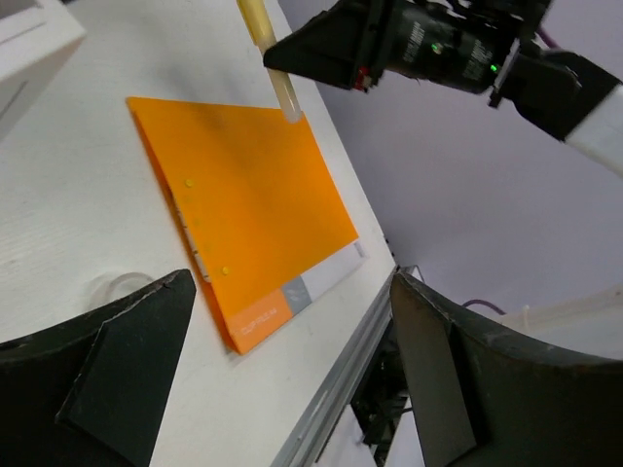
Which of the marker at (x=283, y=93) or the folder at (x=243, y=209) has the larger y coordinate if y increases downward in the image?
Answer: The folder.
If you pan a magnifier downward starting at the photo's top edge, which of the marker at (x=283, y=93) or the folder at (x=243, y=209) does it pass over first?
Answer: The marker.
